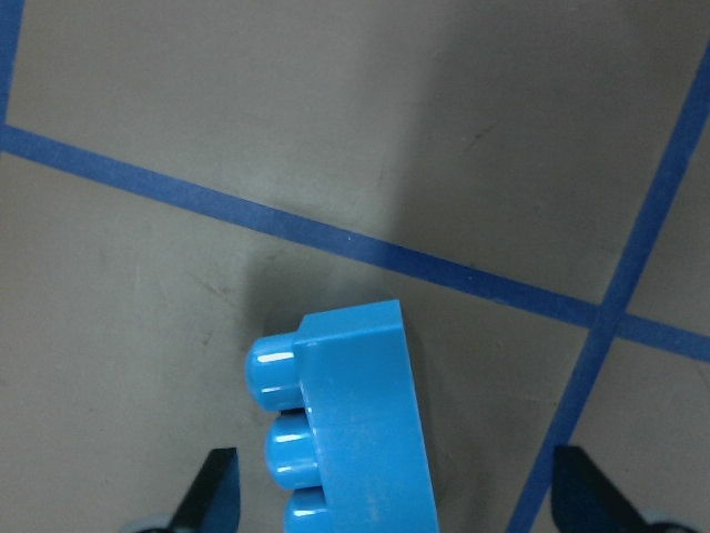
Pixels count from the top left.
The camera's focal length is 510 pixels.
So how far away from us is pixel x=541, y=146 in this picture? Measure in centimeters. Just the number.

18.3

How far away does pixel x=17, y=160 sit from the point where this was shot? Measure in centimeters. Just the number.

18.7

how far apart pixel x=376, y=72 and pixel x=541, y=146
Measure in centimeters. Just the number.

6.4

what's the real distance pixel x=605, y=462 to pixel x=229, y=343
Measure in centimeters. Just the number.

16.0

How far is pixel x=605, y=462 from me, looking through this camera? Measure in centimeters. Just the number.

21.0

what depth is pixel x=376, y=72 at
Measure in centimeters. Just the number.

17.9

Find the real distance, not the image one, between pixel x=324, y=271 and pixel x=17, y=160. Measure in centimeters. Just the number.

11.9

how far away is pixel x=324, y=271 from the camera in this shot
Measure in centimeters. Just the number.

19.4

